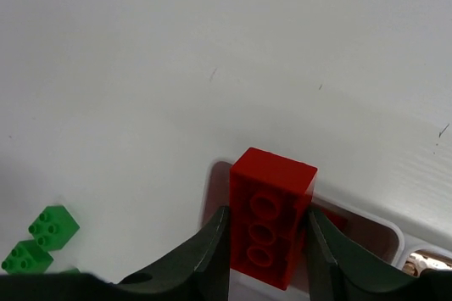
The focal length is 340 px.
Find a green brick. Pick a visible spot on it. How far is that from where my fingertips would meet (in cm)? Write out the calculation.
Where the fingertips would meet: pixel (269, 213), depth: about 14.9 cm
Green brick: pixel (55, 226), depth: about 31.2 cm
Ahead = object depth - fingertip depth = 31.2 - 14.9 = 16.3 cm
Right of the fingertips: about -20.5 cm
Down from the fingertips: about 3.7 cm
Straight-line distance = sqrt(ahead^2 + right^2 + down^2) = sqrt(16.3^2 + (-20.5)^2 + 3.7^2) = 26.5 cm
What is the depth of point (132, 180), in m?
0.323
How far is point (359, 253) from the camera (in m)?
0.091
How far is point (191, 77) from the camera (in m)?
0.321
